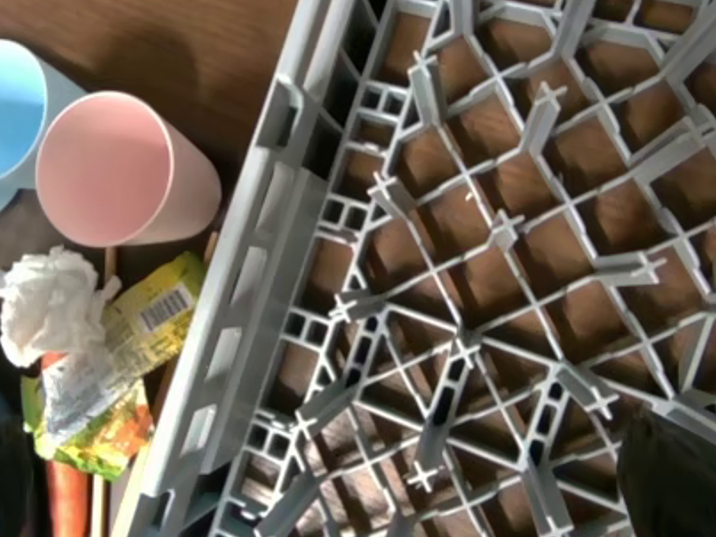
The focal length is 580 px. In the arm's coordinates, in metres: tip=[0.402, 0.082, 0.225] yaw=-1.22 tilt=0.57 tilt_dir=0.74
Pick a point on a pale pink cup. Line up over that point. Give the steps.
Pale pink cup: at (128, 189)
Spot straight below the gripper: (426, 355)
Gap right in the picture ≈ -0.161 m
Gap up in the picture ≈ 0.090 m
Picture right, in the arm's axes = (cos(yaw), sin(yaw)) = (cos(-1.22), sin(-1.22)) = (0.344, -0.939)
Picture up, in the arm's axes = (-sin(yaw), cos(yaw)) = (0.939, 0.344)
Move = gap right * picture right + gap up * picture up = -0.161 * (0.344, -0.939) + 0.090 * (0.939, 0.344) = (0.029, 0.182) m
Goal = tip + move = (0.402, 0.082) + (0.029, 0.182) = (0.431, 0.264) m
Length of the move = sqrt(0.029^2 + 0.182^2) = 0.184 m
Already lined up (within 0.02 m)? 0.184 >= 0.02, so no
